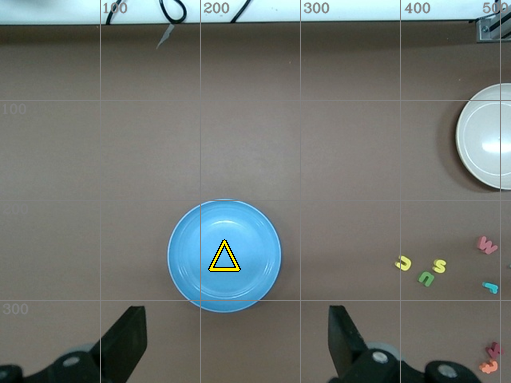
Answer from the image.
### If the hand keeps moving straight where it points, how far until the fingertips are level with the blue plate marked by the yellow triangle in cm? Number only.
38.5

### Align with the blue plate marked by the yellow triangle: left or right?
left

